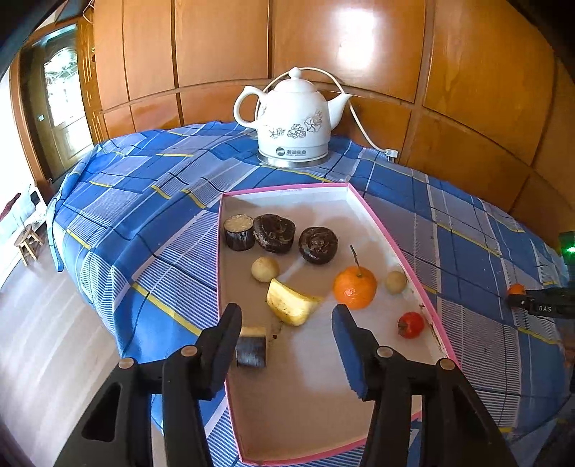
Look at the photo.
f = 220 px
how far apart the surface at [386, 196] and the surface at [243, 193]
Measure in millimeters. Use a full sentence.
Going straight from the surface at [386, 196] to the surface at [243, 193] covers 241 mm.
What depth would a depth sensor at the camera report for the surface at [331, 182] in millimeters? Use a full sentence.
The distance between the lens and the surface at [331, 182] is 370 mm.
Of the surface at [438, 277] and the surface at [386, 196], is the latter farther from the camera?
Yes.
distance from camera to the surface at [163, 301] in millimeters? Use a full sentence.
In camera coordinates, the surface at [163, 301] has a depth of 200 mm.
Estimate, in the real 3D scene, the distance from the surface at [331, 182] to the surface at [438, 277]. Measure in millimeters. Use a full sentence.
The surface at [331, 182] and the surface at [438, 277] sit about 236 mm from each other.
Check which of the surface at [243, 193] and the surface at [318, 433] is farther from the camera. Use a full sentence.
In this photo, of the surface at [243, 193] and the surface at [318, 433], the more distant one is the surface at [243, 193].
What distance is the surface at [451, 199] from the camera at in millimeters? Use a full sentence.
The distance between the lens and the surface at [451, 199] is 377 mm.
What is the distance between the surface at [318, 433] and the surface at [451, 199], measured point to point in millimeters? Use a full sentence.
The distance from the surface at [318, 433] to the surface at [451, 199] is 492 mm.
